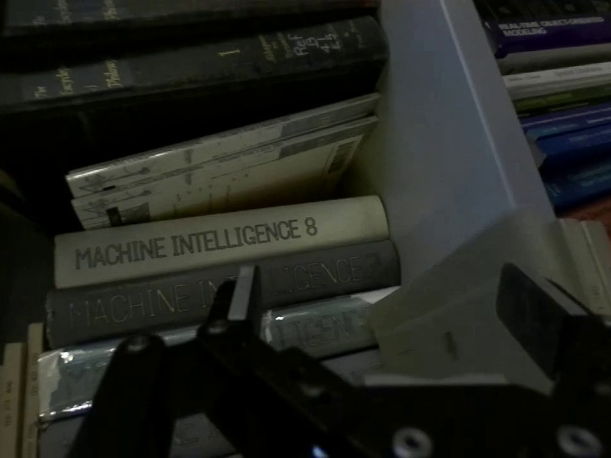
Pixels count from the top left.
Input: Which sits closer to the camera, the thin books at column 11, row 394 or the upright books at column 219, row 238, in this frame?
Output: The thin books, by the look of it.
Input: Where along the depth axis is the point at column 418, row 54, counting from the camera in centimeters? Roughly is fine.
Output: Maybe 31 cm.
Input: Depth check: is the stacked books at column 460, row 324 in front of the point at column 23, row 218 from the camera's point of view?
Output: Yes
